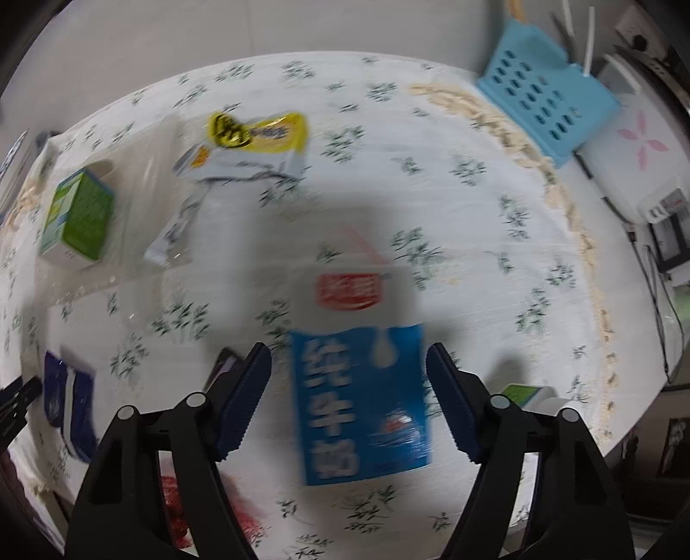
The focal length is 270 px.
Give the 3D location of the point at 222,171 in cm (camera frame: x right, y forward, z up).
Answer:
(-9.6, 16.9, 8.1)

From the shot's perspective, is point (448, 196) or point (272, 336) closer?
point (272, 336)

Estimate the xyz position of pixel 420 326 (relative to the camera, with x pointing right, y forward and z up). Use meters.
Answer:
(0.045, 0.167, -0.029)

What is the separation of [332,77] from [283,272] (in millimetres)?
231

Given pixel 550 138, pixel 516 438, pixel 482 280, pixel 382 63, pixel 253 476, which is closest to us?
pixel 516 438

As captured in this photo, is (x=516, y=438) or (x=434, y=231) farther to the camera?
(x=434, y=231)

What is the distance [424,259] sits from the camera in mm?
180

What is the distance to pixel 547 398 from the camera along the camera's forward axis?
0.369 ft

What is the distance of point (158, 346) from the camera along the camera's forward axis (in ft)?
0.473

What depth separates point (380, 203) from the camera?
18.9cm

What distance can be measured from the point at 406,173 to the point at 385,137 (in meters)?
0.044

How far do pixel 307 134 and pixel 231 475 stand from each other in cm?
26.8

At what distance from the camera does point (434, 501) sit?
133 mm

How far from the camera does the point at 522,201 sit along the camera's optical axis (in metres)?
0.208

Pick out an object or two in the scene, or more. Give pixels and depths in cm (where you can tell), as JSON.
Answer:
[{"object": "cooker", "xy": [634, 159]}, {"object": "blue basket", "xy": [548, 90]}, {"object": "yellow wrapper", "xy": [258, 129], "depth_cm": 18.5}, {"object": "blue-and-white milk carton", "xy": [362, 400]}]

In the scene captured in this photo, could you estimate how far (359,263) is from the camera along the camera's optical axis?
0.175 meters

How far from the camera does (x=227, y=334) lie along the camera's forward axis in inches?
6.04

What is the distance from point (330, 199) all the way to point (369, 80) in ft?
0.573
